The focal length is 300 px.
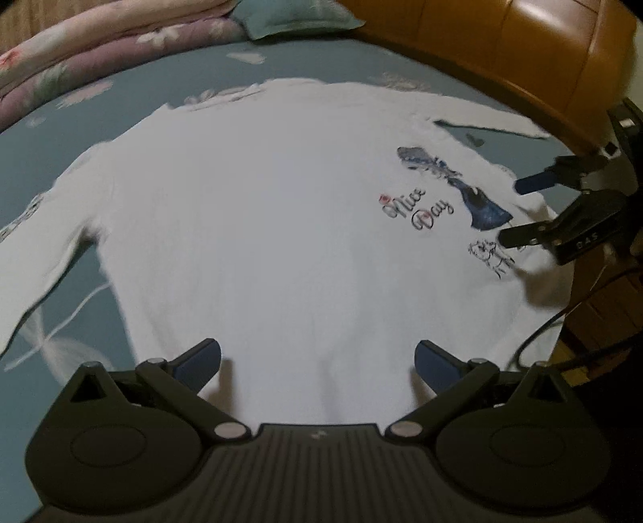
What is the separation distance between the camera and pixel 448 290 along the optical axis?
0.701 ft

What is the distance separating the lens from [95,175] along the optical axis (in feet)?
0.812

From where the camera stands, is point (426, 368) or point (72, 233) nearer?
point (426, 368)

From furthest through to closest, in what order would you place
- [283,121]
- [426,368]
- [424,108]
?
[424,108], [283,121], [426,368]

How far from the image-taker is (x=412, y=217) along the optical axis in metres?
0.259

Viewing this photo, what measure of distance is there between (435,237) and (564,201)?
0.327 m

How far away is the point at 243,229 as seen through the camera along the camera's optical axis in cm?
22.3

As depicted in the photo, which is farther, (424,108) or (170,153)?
(424,108)

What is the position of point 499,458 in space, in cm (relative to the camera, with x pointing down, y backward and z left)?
(3.9, -4.5, -3.7)

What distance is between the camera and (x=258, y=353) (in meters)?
0.167

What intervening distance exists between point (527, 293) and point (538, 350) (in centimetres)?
5.7

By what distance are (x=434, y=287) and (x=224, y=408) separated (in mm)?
166

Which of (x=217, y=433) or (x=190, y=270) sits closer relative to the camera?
(x=217, y=433)

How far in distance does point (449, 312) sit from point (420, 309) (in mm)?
24

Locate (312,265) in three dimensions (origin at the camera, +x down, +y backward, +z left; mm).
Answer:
(-5, -211, 5)

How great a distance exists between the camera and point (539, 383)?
74 millimetres

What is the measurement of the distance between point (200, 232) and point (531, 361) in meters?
0.279

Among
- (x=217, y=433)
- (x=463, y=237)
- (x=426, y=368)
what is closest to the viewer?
(x=217, y=433)

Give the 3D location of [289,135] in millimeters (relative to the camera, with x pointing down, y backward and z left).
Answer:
(-159, -322, 35)

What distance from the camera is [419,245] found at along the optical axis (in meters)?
0.237

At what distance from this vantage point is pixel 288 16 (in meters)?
0.644

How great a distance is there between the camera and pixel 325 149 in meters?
0.309

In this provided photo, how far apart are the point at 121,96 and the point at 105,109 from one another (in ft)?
0.203
